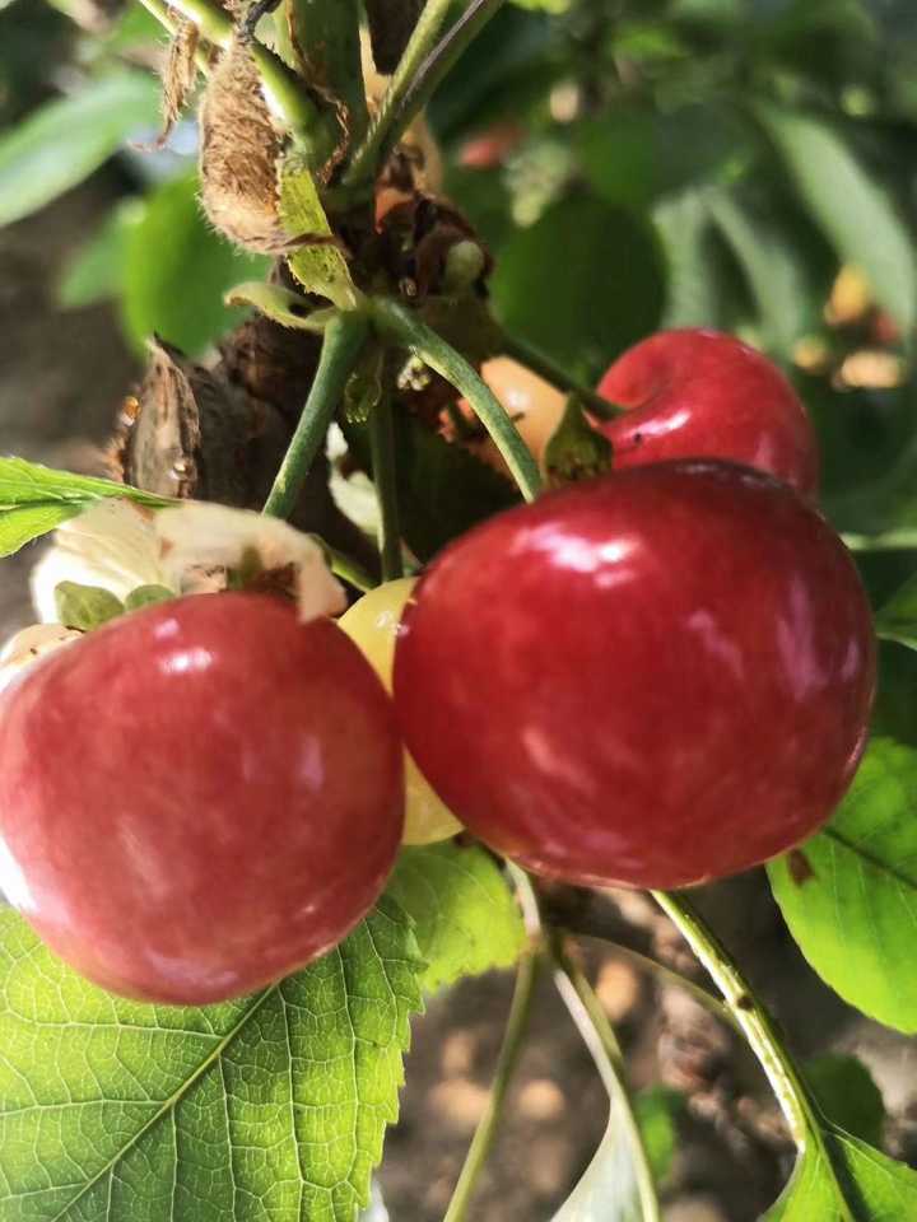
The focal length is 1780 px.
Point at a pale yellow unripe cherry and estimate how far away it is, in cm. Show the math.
Pixel: (381, 657)
Edge pixels: (371, 591), (432, 843)
Size in the image = √((432 − 371)² + (843 − 591)²) = 259 px
Physical size ≈ 1.4 cm
Depth = focal length × physical size / size in the image = 1780 × 1.4 / 259 = 9.6 cm
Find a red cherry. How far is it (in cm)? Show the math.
Pixel: (639, 676)
Edge pixels: (403, 718), (869, 634)
Size in the image = √((869 − 403)² + (718 − 634)²) = 474 px
Physical size ≈ 2.2 cm
Depth = focal length × physical size / size in the image = 1780 × 2.2 / 474 = 8.3 cm
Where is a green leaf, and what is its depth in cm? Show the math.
Pixel: (581, 284)
Edge pixels: (520, 335), (648, 227)
Size in the image = √((648 − 520)² + (335 − 227)²) = 167 px
Physical size ≈ 1.6 cm
Depth = focal length × physical size / size in the image = 1780 × 1.6 / 167 = 17.1 cm
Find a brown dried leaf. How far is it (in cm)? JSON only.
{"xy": [178, 77], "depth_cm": 10.2}
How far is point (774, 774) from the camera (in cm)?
8.1
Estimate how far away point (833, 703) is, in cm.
8.2
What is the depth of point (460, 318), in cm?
11.0
